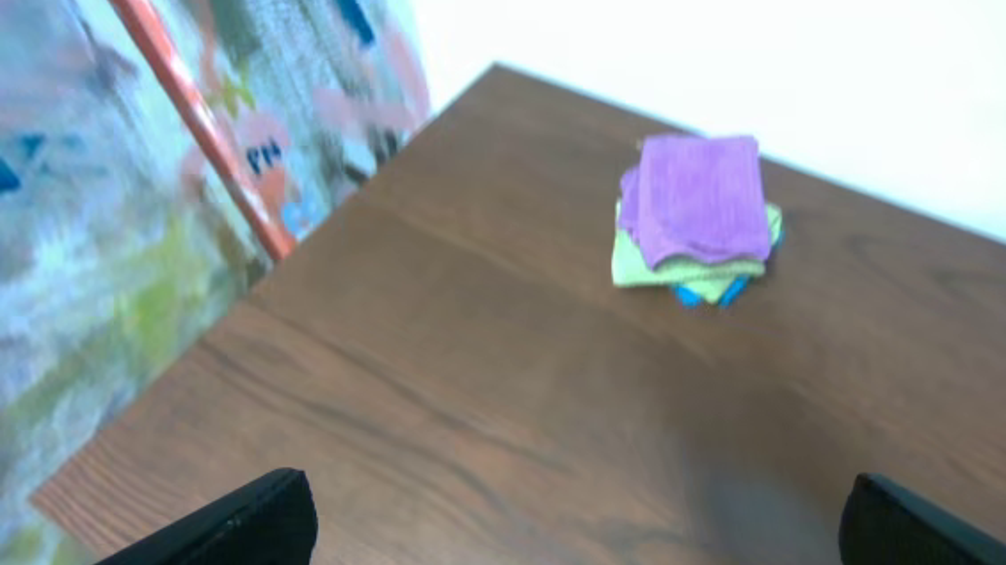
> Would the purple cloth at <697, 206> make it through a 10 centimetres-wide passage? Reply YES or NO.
NO
